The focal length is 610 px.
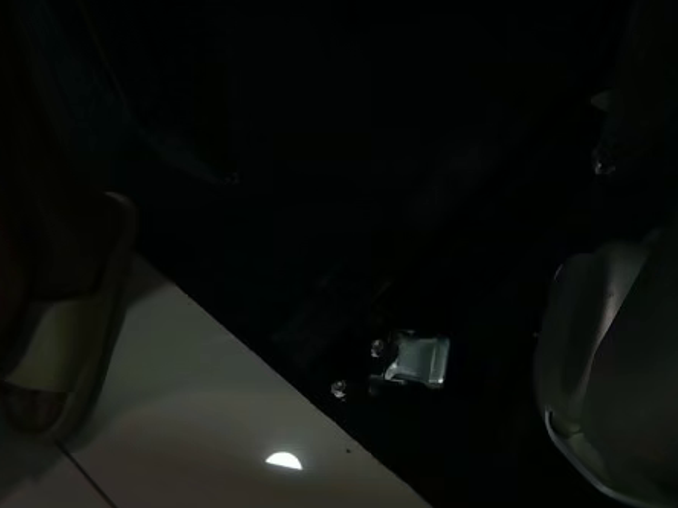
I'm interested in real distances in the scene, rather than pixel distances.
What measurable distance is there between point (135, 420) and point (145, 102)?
56.0cm

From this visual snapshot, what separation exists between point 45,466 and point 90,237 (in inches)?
8.62

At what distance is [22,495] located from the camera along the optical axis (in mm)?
576

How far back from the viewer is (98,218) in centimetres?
60.6

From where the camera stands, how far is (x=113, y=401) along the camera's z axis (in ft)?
1.939

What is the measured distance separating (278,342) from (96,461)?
20.0 cm

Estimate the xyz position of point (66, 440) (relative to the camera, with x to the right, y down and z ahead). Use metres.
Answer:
(-0.257, 0.176, 0.585)

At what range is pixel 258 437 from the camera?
0.550 m

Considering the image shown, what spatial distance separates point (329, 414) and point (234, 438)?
0.089 m

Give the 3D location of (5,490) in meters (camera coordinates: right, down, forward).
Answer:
(-0.311, 0.221, 0.581)

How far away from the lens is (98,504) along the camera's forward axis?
0.558 metres

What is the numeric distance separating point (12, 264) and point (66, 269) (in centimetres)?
5.2

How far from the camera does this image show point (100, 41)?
0.242 ft

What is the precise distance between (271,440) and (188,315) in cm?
15.1

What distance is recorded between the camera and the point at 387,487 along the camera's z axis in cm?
51.1

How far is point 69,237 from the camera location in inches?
22.49

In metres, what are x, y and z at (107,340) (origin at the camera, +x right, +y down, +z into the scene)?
(-0.228, 0.086, 0.612)

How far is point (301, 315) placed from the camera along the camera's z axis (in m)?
0.577
